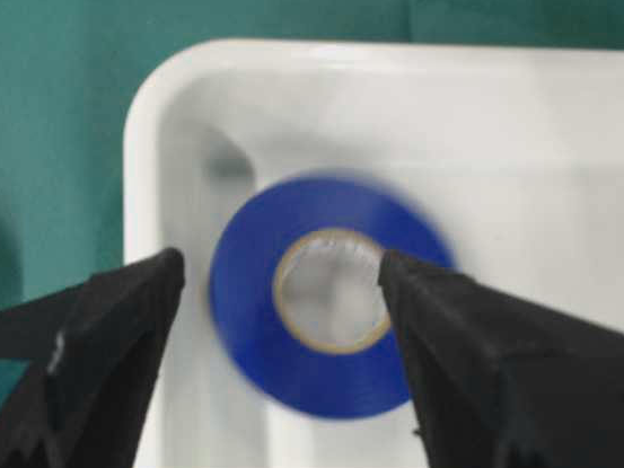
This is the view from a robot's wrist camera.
Order point (x=530, y=327) and point (x=15, y=47) by distance to the camera: which is closest?
=> point (x=530, y=327)
Is point (x=46, y=6) further away from the camera than point (x=210, y=301)?
=> yes
Give me the depth of point (x=222, y=215). Use metres. No need to be exact. Leave out the unit.
=> 0.24
